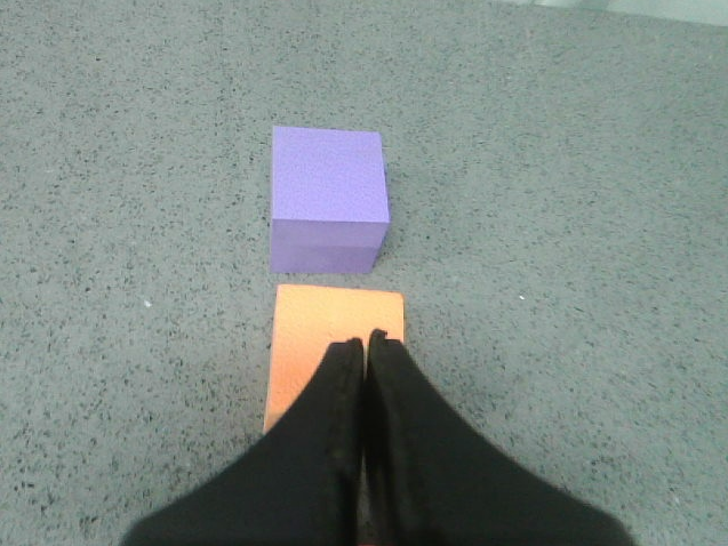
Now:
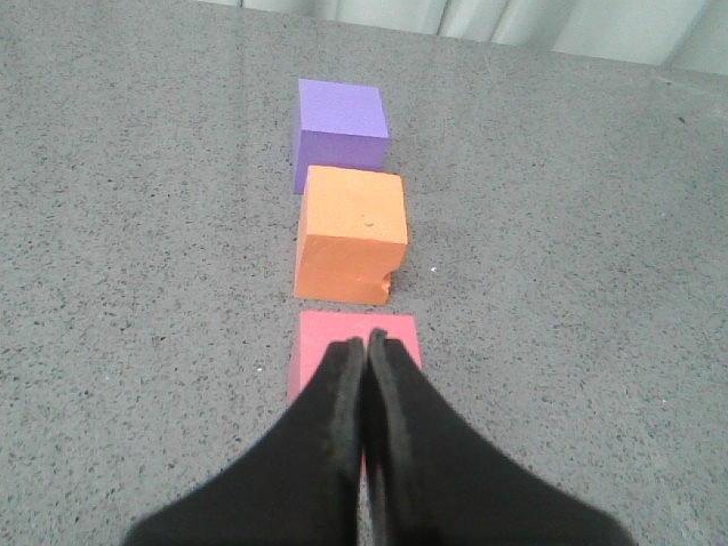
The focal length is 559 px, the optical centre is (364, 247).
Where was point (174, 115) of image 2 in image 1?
[122, 155]
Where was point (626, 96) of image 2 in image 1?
[703, 82]
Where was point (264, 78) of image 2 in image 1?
[240, 85]
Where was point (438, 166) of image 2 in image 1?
[458, 213]
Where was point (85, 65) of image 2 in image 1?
[8, 81]
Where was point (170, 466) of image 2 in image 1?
out of view
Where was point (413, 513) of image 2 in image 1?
on the gripper
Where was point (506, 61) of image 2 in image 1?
[553, 34]
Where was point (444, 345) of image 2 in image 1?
hidden
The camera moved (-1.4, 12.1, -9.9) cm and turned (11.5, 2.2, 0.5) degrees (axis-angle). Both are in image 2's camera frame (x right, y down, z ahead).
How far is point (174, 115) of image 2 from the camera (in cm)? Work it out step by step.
In image 1: (122, 155)
Lens distortion: small
Corrected for the turn = (122, 155) rotated by (-11.5, -2.2, -0.5) degrees = (99, 270)
Shift in y = 270 - 115 = 155 px
Pixels from centre = 270 - 247 = 23 px
Depth = (focal length * move down - pixels from centre * move ahead) / shift = (559 * 12.1 - 23 * (-9.9)) / 155 = (6763.9 - (-227.7)) / 155 = 6991.6 / 155 = 45.1 cm
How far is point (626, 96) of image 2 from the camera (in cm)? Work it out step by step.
In image 1: (703, 82)
Lens distortion: small
Corrected for the turn = (703, 82) rotated by (-11.5, -2.2, -0.5) degrees = (662, 198)
Shift in y = 198 - 96 = 102 px
Pixels from centre = 198 - 247 = -49 px
Depth = (focal length * move down - pixels from centre * move ahead) / shift = (559 * 12.1 - (-49) * (-9.9)) / 102 = (6763.9 - 485.1) / 102 = 6278.8 / 102 = 61.6 cm
